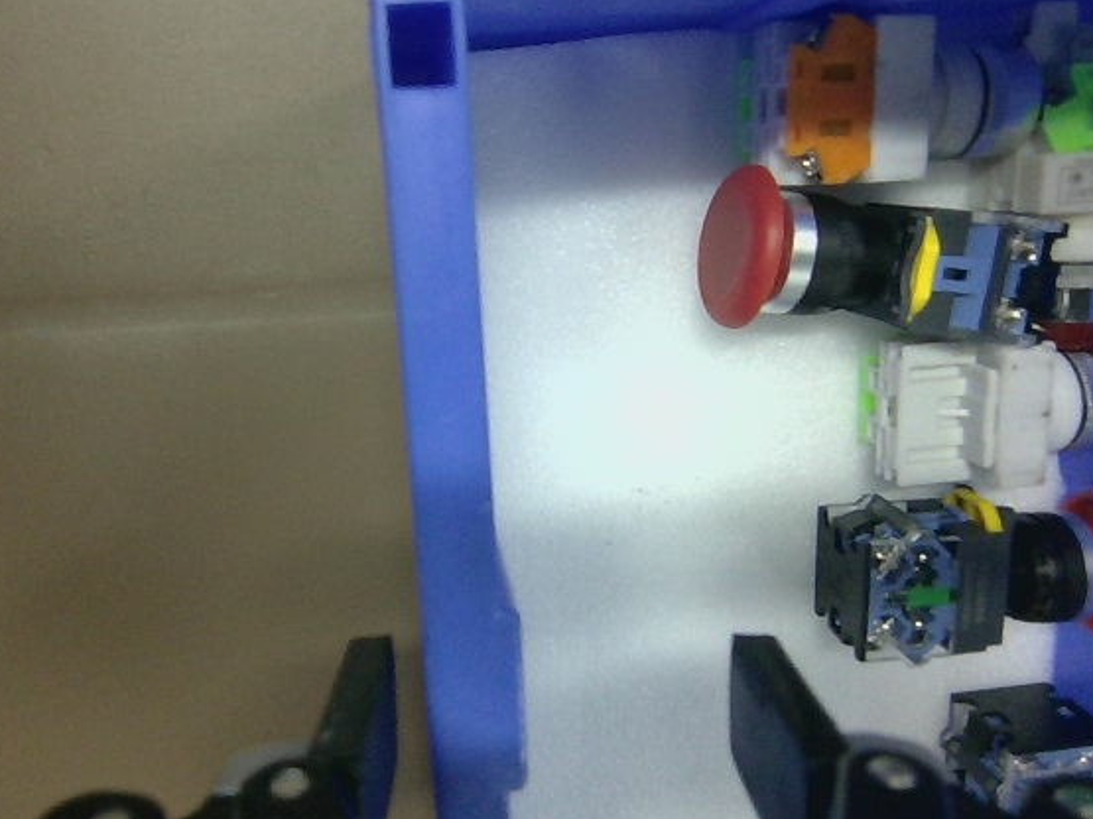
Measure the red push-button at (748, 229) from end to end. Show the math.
True size ≈ 3.9 cm
Endpoints: (732, 328), (759, 167)
Size in the image = √((759 - 732)² + (328 - 167)²) = 163 px
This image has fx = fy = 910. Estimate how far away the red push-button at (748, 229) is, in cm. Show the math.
Depth = focal length · true size / size in the image = 910 · 3.9 / 163 = 21.8 cm
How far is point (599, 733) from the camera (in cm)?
26.6
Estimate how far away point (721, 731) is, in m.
0.267
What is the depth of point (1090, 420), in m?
0.228
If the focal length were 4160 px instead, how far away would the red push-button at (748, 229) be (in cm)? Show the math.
Depth = focal length · true size / size in the image = 4160 · 3.9 / 163 = 99.5 cm
